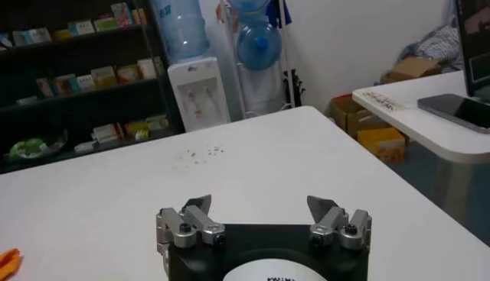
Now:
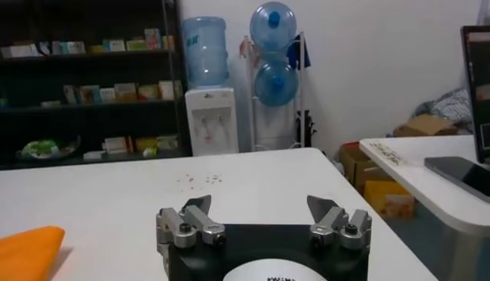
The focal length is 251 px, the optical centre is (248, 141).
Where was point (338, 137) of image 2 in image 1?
[327, 92]
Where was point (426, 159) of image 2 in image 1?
[419, 101]
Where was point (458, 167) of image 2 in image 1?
[450, 103]
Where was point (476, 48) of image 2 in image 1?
out of view
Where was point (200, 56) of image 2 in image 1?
[176, 27]
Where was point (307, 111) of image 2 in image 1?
[293, 70]
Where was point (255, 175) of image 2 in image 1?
[255, 140]
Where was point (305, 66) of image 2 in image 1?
[286, 23]
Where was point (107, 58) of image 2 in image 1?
[77, 43]
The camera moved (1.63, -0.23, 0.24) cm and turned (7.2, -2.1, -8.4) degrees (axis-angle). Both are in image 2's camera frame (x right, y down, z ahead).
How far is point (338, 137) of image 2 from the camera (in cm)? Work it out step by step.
Match in image 1: (327, 92)
Lens distortion: small
Without the rotation = (327, 92) rotated by (-7.2, 2.1, 8.4) degrees = (340, 136)
Shift in x = 340 - 338 = 2 px, too small to triangulate
Depth ≈ 204.7 cm
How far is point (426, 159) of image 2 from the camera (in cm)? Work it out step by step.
Match in image 1: (419, 101)
Lens distortion: small
Without the rotation = (419, 101) rotated by (-7.2, 2.1, 8.4) degrees = (434, 159)
Shift in x = 434 - 426 = 8 px, too small to triangulate
Depth ≈ 46.5 cm
